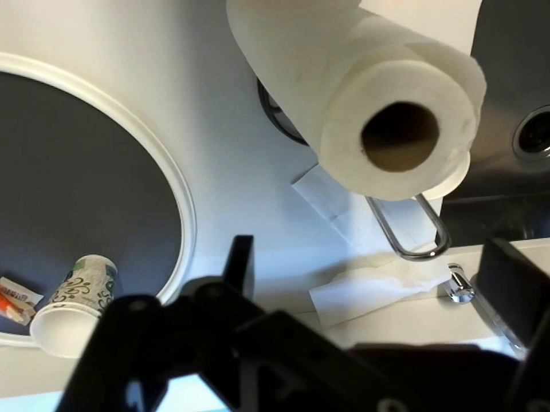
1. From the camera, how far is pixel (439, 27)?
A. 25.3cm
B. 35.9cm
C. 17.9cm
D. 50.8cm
D.
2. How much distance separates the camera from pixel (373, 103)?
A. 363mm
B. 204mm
B.
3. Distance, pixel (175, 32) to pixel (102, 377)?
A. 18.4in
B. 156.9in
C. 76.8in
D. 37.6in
A.
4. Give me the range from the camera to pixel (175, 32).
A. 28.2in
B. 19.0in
B.
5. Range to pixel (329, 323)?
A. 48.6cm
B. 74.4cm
B.
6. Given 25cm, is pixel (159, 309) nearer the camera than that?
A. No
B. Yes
B.
